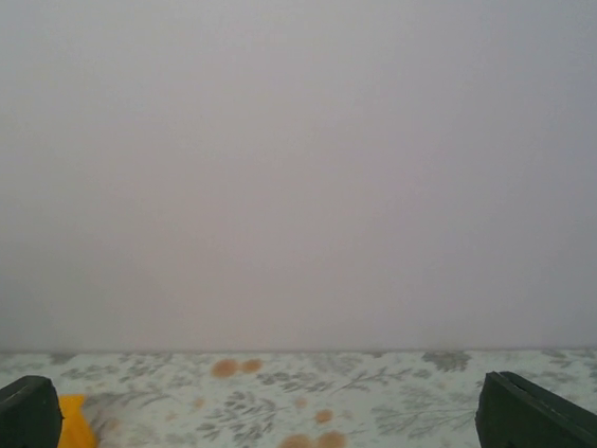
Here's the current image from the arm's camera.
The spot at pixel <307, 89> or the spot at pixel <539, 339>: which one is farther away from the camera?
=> The spot at pixel <539, 339>
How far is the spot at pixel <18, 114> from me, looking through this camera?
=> 55.6 cm
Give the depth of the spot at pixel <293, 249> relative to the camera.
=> 57.7 cm
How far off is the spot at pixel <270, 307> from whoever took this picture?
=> 62.5 cm
